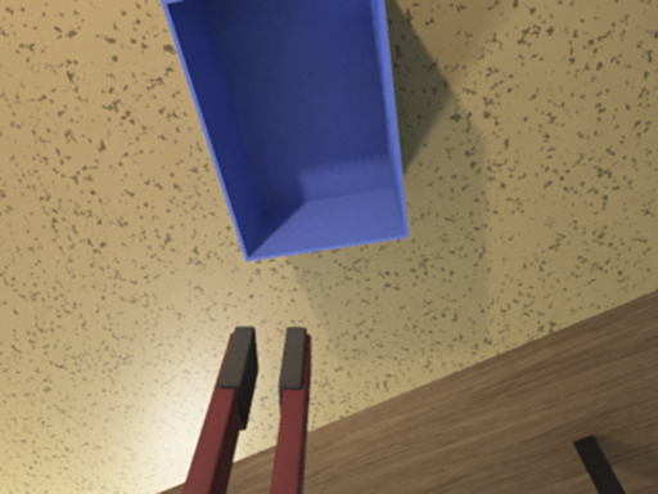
1. What distance is there between the spot at (31, 48) and the bin at (296, 118)?
A. 0.8in
B. 7.8in
C. 3.6in
D. 1.7in
B
2. how far is the spot at (471, 430) from the spot at (510, 404) in real life
A. 3.9in
B. 7.7in
C. 2.0in
D. 15.1in
B
3. I'd like the distance from the camera to the spot at (580, 467).
A. 279.8in
B. 75.0in
C. 38.8in
D. 144.8in
B
4. What's the distance from my viewpoint to the spot at (31, 48)?
A. 4.2in
B. 8.9in
C. 6.1in
D. 13.0in
D
5. which one closer to camera, the spot at (510, 404) or the bin at (296, 118)?
A. the bin at (296, 118)
B. the spot at (510, 404)
A
6. Please give distance of the spot at (372, 228) from the spot at (75, 122).
A. 4.7in
B. 20.2in
C. 9.7in
C
7. Can you estimate how far the spot at (580, 467) is from the spot at (312, 246)?
A. 83.3in
B. 149.0in
A
8. Which object lies further away from the lens, the spot at (471, 430) or the spot at (312, 246)?
A. the spot at (312, 246)
B. the spot at (471, 430)
B
